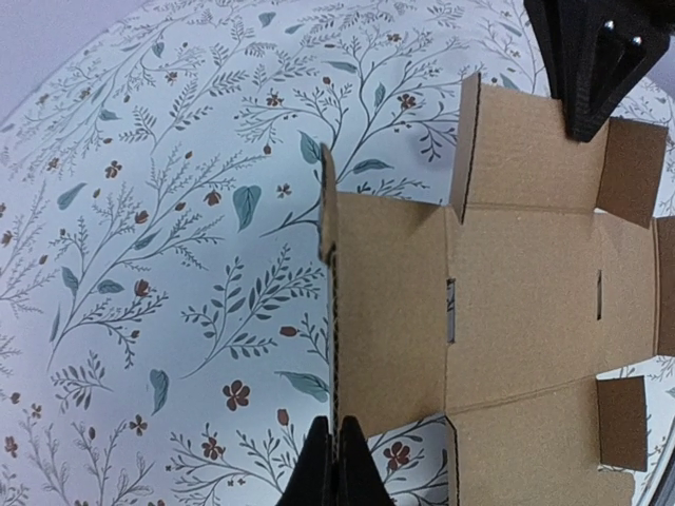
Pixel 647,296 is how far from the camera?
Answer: Its depth is about 17.9cm.
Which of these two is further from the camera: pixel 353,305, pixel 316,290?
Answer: Pixel 316,290, it's more distant.
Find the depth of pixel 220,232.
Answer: 22.6cm.
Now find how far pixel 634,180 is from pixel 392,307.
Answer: Approximately 15.0cm.
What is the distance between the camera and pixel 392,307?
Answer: 14.6cm, roughly.
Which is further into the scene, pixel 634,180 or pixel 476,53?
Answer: Looks like pixel 476,53.
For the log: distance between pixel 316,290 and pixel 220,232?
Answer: Best guess: 7.4cm.
